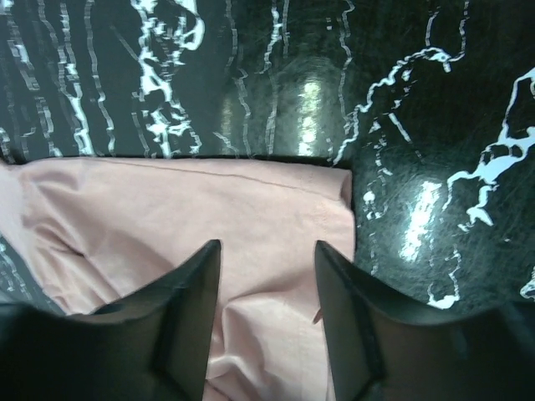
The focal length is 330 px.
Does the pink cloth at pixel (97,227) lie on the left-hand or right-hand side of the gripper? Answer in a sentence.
The answer is left.
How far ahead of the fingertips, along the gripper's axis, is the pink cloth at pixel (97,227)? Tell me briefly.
Around 12.5 centimetres to go.
